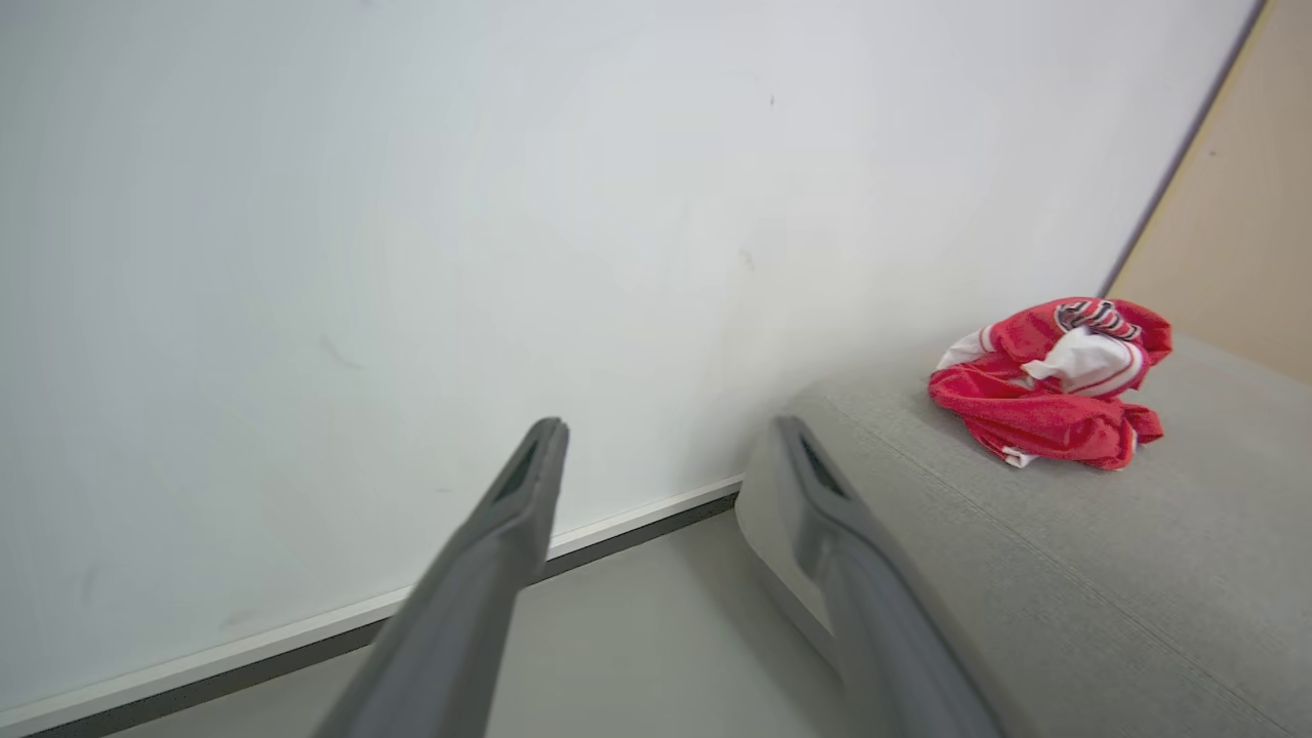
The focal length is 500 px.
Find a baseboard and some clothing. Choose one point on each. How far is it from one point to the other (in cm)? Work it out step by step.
Baseboard: at (362, 616), depth ≈ 51.7 cm
Clothing: at (1031, 377), depth ≈ 45.5 cm
Gap in the image plane ≈ 70.5 cm
Depth gap = 51.7 − 45.5 = 6.2 cm
Distance = √(gap in the image plane² + depth gap²) = √(70.5² + 6.2²) = 70.8 cm
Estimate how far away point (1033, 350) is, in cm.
46.2
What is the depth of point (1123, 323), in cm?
43.2
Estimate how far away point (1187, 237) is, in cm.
98.9
